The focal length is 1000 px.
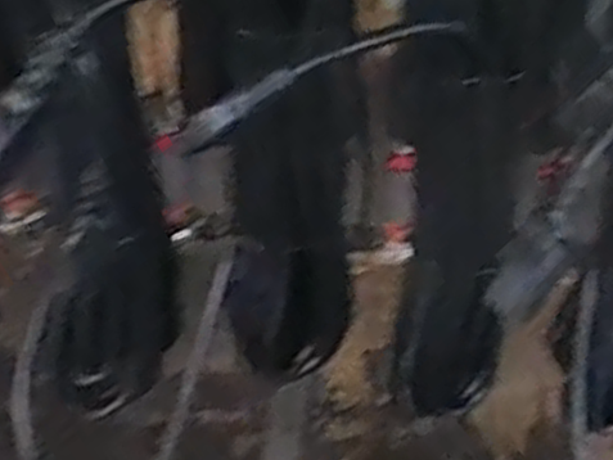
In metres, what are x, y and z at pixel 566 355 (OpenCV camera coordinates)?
(0.160, 0.077, 0.607)

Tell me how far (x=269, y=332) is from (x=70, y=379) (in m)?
0.126

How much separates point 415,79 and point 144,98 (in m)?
0.143

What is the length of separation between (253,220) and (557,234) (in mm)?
199

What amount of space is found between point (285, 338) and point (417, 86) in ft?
0.594

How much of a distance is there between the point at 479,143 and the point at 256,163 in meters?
0.116

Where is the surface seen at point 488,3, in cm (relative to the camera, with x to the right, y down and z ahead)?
(8.3, -10.3, 44.1)

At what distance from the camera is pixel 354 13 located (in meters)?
0.457

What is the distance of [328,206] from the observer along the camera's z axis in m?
0.536

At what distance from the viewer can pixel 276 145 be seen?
19.87 inches

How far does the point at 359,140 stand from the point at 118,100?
0.417ft

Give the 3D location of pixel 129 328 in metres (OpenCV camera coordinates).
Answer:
(-0.101, 0.056, 0.595)

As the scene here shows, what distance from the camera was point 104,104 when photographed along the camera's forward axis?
0.532m

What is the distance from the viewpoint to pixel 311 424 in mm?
1133

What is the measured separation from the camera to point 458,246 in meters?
0.538

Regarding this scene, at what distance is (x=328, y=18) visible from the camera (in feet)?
1.508

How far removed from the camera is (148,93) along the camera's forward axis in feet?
1.713

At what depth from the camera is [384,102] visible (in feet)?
1.631
